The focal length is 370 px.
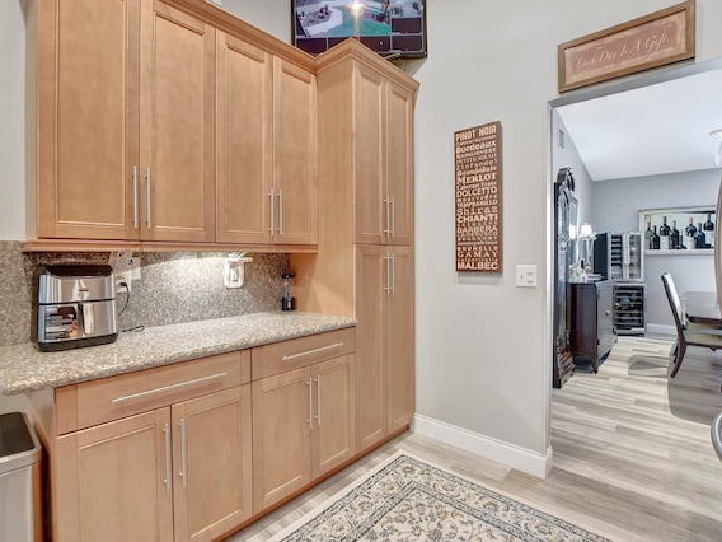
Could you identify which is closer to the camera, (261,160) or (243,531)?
(243,531)

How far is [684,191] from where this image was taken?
20.6ft

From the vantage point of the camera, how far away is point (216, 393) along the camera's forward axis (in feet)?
5.16

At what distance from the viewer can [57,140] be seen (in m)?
1.44

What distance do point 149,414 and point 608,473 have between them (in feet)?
8.18

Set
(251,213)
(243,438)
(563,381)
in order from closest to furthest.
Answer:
1. (243,438)
2. (251,213)
3. (563,381)

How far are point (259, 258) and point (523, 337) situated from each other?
173cm

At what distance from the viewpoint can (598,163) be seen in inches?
235

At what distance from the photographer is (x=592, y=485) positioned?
2061 mm

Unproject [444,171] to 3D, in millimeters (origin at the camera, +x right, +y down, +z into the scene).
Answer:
(579, -693, 2541)

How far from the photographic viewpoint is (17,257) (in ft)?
5.20

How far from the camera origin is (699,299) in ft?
13.7

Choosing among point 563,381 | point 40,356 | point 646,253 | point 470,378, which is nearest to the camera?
point 40,356

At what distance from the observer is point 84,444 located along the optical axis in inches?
48.7

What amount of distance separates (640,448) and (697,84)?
3264 millimetres

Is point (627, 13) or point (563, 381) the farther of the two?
point (563, 381)

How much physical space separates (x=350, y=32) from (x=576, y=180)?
431 centimetres

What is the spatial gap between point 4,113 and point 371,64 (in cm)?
185

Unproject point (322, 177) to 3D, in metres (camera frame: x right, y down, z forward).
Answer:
(-0.25, -0.60, 2.34)

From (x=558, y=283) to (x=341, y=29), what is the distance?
2871 mm

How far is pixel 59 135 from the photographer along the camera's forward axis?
1.44m

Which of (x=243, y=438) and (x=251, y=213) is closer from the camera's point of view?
(x=243, y=438)

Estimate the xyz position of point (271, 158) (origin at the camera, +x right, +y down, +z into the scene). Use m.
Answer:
(-0.51, -0.65, 2.11)
